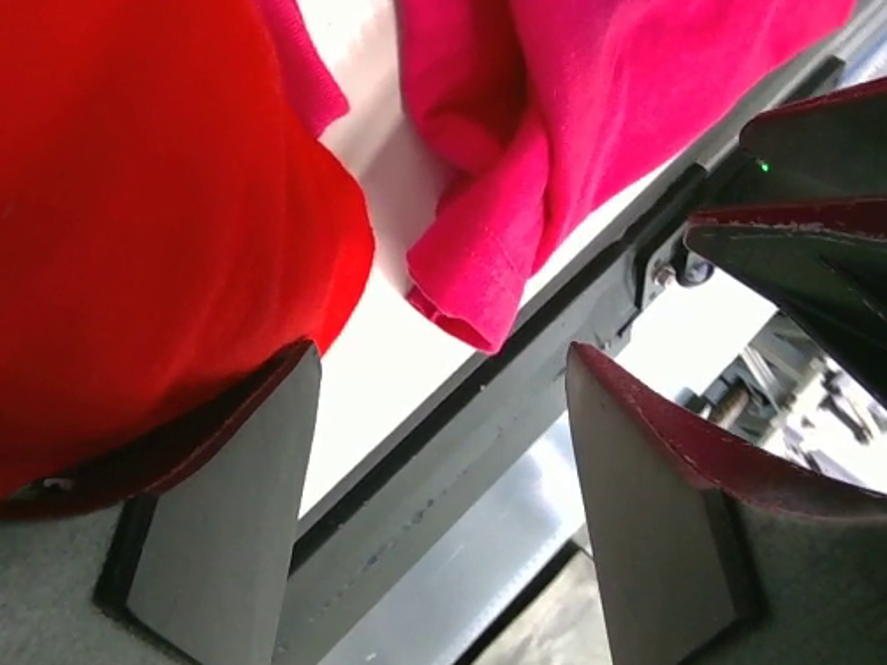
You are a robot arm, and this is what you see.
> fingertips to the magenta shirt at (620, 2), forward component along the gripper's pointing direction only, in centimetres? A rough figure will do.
About 8 centimetres.
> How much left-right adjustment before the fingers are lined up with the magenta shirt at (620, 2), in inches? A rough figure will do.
2 inches right.
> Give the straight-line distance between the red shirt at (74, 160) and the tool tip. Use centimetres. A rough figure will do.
About 9 centimetres.
